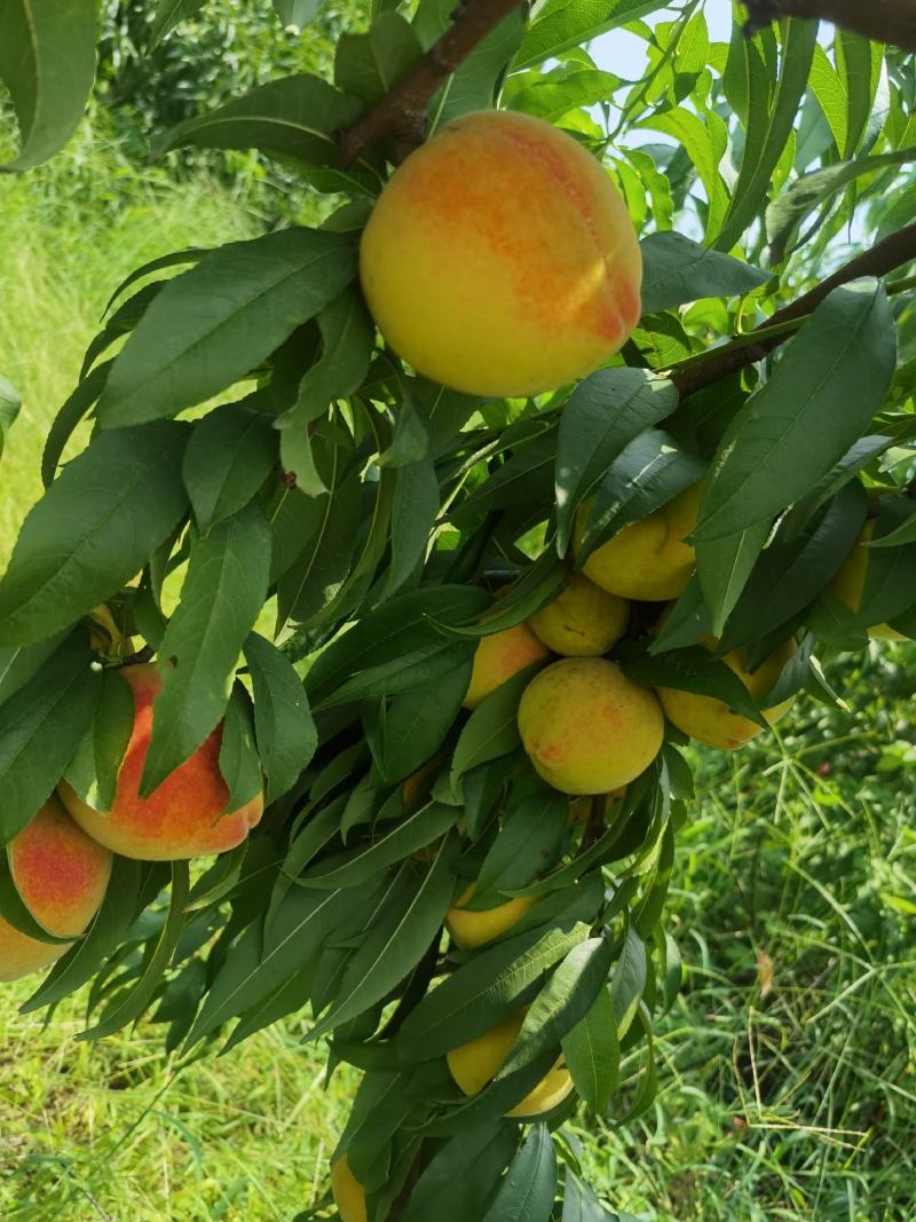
Out of the spot at <407, 530> and the spot at <705, 379>, which is closer in?
the spot at <407, 530>
How far from the peach at <502, 259> is the green leaf at <206, 639>?
roughly 14.6 cm
Need the farther of the peach at <502, 259> and the spot at <26, 790> from the camera.
the spot at <26, 790>
Estimate how far from the lens the green leaf at <206, 639> is.
roughly 61.9 cm
Estimate depth: the spot at <187, 380>.
roughly 56.8 cm
Give an estimate of the distance between the spot at <705, 379> and the spot at <26, 790>.
roughly 28.6 cm
So how far is the spot at <407, 530> from the spot at <187, 380>?
roughly 10.7 cm
